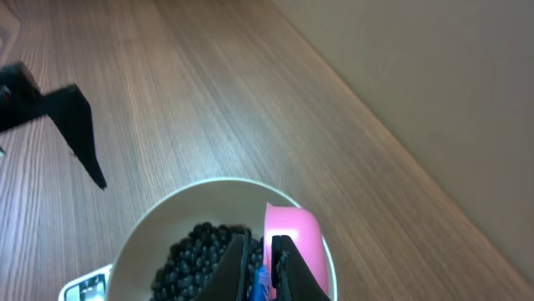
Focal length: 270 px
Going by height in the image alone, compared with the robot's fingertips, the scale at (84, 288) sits lower.
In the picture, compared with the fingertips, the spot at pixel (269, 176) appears higher.
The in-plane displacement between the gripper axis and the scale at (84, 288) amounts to 17.6 cm left and 16.1 cm down.
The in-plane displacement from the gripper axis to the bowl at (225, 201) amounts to 3.9 cm left and 8.4 cm down.
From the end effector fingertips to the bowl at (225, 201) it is 17.5 cm.
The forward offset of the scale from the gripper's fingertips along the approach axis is 10.9 cm.
